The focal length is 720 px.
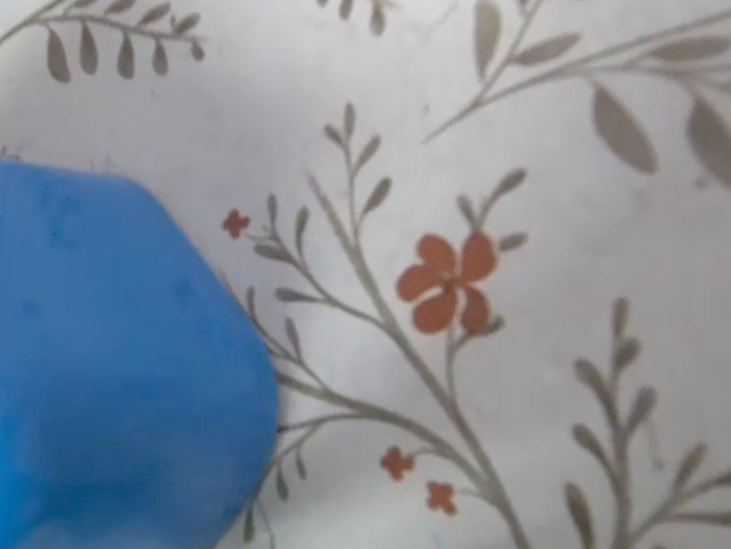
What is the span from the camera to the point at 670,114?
0.092 metres

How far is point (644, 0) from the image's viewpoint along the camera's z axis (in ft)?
0.307

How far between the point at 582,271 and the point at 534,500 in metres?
0.026

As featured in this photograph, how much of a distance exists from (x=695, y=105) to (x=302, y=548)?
2.80 inches

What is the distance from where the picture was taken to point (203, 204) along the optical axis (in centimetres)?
11.1

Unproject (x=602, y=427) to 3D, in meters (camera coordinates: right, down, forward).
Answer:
(0.026, 0.017, 0.091)

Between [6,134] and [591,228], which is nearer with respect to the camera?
[591,228]

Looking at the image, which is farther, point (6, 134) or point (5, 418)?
point (6, 134)

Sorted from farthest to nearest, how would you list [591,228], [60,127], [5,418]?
[60,127]
[591,228]
[5,418]

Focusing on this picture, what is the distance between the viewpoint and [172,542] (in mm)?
93

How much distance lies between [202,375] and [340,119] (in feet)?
0.130

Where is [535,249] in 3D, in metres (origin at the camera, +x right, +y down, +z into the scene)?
(0.020, -0.003, 0.095)

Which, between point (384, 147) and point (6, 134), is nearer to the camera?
point (384, 147)

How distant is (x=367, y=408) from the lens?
0.328 feet

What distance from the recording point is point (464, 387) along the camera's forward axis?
0.316 feet

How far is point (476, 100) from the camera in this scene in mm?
99

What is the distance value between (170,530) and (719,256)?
0.235 ft

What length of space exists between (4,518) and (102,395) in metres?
0.016

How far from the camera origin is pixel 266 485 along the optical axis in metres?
0.104

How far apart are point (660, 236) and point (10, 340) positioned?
2.88 inches

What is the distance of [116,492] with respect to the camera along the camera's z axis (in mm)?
74

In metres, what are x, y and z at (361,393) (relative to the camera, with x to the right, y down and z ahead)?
(-0.001, 0.015, 0.100)

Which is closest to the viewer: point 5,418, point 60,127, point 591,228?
point 5,418
